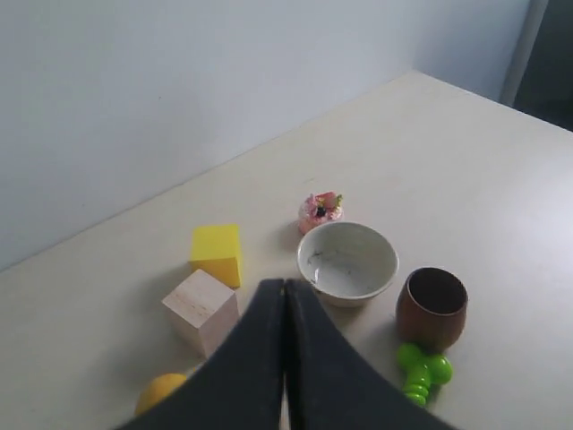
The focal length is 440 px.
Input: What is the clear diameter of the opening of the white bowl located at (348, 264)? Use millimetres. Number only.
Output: 120
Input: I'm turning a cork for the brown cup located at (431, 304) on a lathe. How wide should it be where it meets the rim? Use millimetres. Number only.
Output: 62
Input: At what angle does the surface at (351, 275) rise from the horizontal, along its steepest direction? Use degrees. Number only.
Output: 3
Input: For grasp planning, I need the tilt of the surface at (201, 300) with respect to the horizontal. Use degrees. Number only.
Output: 1
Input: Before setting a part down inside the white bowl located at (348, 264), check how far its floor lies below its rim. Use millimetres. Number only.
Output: 47
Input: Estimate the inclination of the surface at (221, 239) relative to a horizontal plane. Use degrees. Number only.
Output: 0
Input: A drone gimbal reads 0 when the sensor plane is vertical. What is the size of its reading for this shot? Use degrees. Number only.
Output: 43
